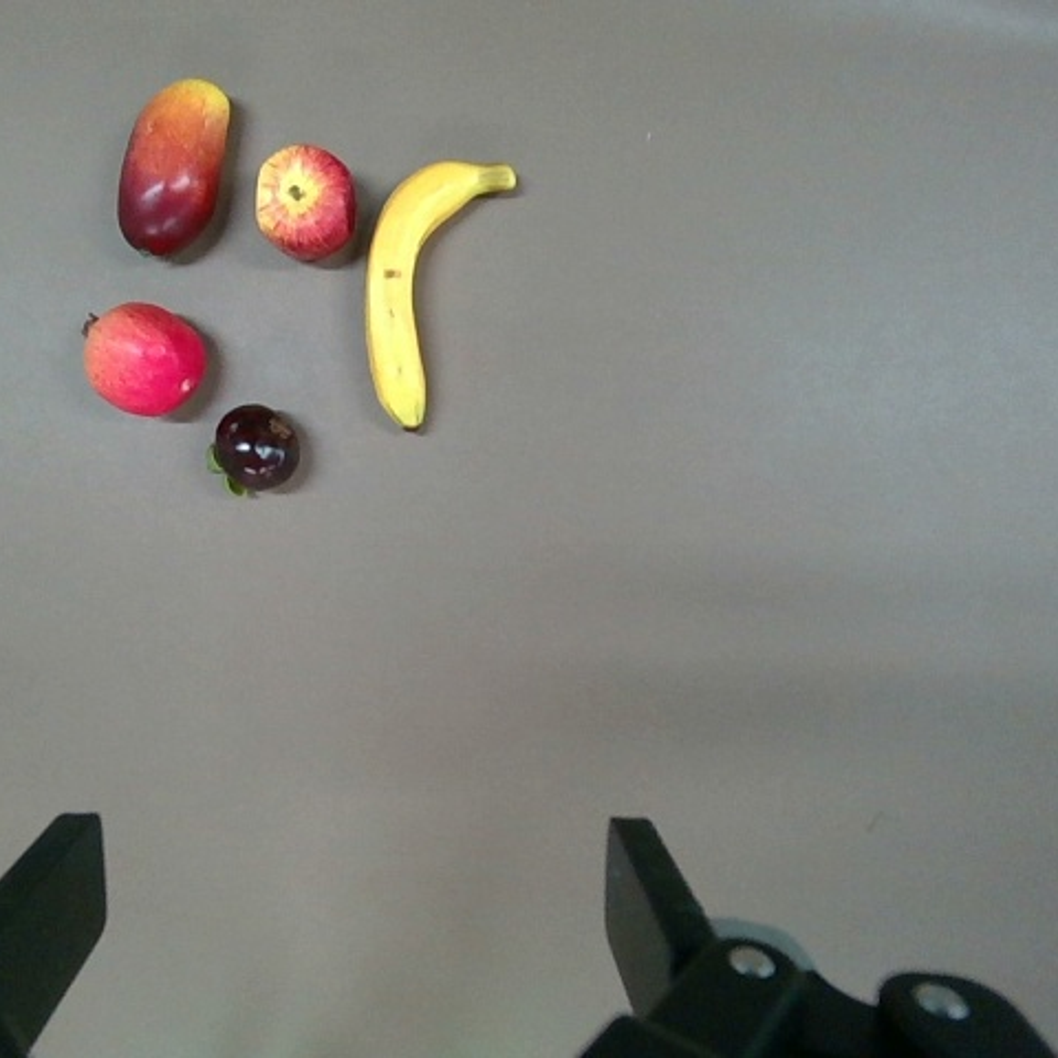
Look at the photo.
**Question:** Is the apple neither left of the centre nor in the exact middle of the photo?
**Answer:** No.

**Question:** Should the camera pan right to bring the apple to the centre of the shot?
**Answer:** No.

